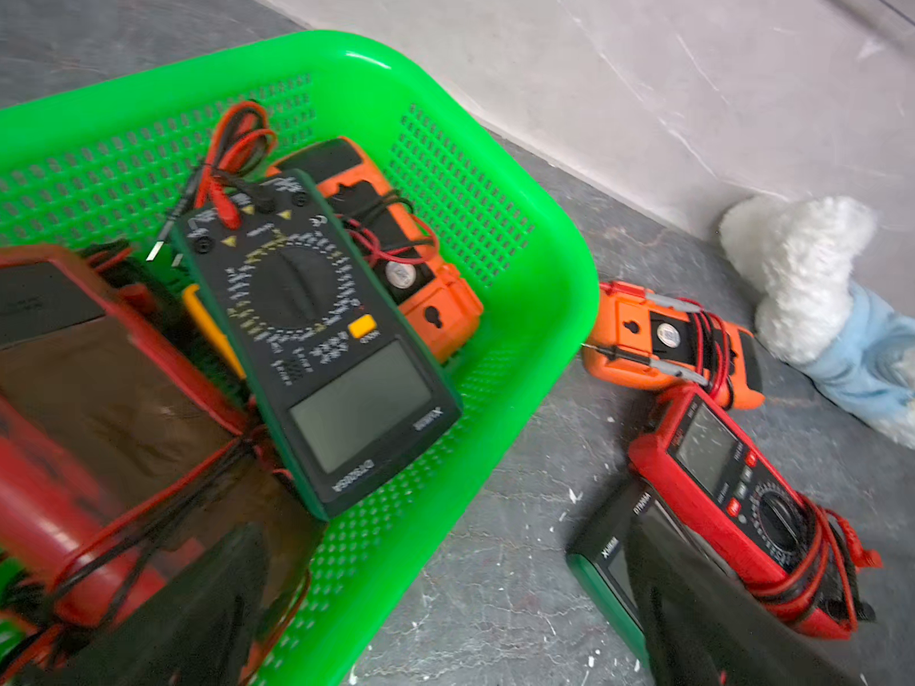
With x counting up from the image's left edge, would assigning the close red multimeter at (795, 558)'s x to the green-cased multimeter at (357, 398) by mistake give an x that is too small or too large? Too large
Working up from the photo's lower edge, would the close red multimeter at (795, 558) be met later than the green-cased multimeter at (357, 398)? No
Which appears later when sweeping across the photo from left to right, the green-cased multimeter at (357, 398) or the close red multimeter at (795, 558)? The close red multimeter
